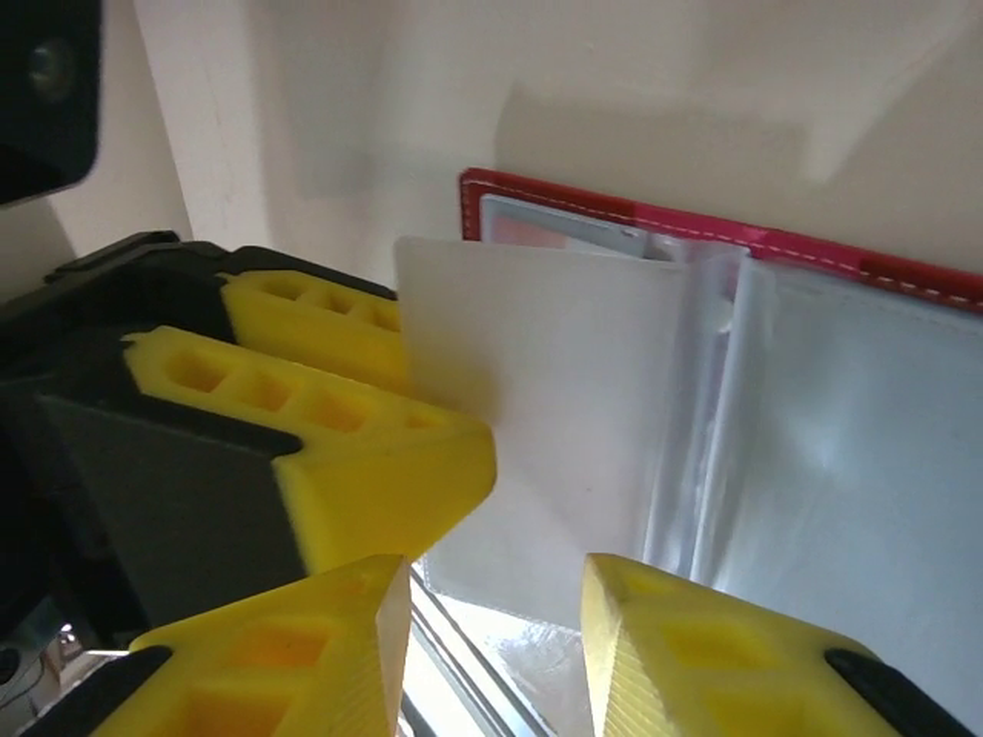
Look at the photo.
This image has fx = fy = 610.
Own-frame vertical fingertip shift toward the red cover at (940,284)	up
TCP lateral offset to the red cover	right 58 mm
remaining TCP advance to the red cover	6 mm
